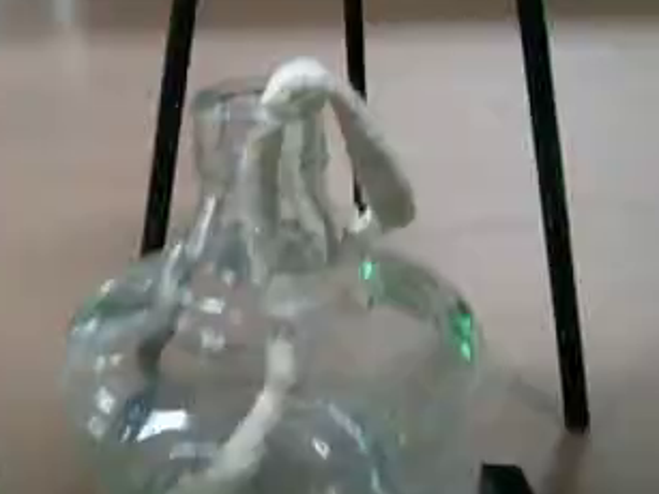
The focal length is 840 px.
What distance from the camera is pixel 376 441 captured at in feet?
0.480

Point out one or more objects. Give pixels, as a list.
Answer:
- black wire tripod [542,151]
- clear glass alcohol lamp [271,385]

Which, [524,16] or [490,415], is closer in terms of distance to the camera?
[524,16]

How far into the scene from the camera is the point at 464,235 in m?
0.306

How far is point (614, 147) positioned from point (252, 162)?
11.61 inches

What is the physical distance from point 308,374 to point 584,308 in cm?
14.4

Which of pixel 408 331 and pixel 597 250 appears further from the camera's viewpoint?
pixel 597 250

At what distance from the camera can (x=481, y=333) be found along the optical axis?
246 mm

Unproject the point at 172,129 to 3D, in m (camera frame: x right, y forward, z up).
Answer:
(-0.035, 0.183, 0.026)

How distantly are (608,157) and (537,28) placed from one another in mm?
221

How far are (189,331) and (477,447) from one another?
0.285ft

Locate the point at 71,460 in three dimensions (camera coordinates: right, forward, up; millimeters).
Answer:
(-60, 194, -50)

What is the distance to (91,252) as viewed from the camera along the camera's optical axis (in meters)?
0.297

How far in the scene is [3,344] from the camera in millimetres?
240

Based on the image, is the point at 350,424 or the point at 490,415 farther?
the point at 490,415

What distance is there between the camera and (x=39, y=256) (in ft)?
0.965

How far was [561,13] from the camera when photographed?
2.336 ft

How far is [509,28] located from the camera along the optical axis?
0.657 m
